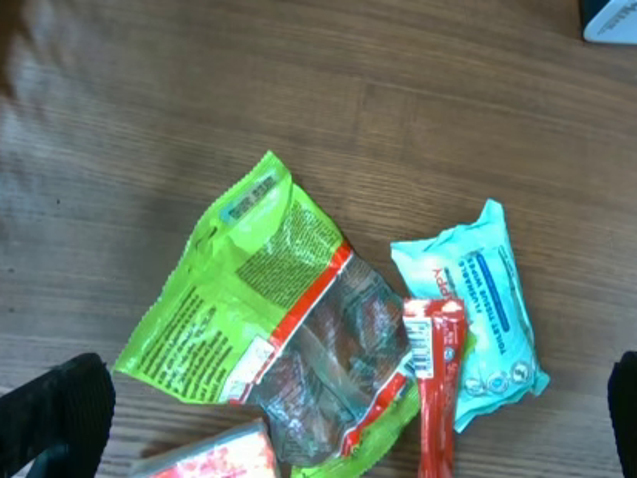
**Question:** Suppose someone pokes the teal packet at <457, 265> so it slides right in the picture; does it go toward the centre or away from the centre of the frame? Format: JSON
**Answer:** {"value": "away from the centre"}

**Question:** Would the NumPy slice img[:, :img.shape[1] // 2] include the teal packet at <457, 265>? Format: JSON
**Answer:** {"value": "no"}

